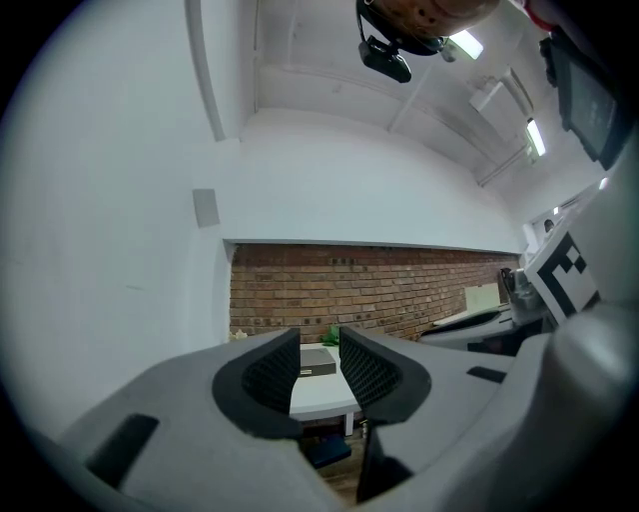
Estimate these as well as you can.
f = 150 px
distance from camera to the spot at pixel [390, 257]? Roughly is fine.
1.18 metres
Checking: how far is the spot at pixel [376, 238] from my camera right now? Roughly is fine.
1.04 metres
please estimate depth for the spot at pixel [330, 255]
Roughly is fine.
1.10 metres
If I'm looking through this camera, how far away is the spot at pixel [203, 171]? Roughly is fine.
0.72 metres
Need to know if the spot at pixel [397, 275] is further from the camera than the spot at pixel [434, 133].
No
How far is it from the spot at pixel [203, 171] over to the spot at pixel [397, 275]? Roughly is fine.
1.58 metres
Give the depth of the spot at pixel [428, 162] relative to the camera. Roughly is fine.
1.54 metres
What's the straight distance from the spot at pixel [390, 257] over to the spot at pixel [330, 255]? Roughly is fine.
0.52 metres
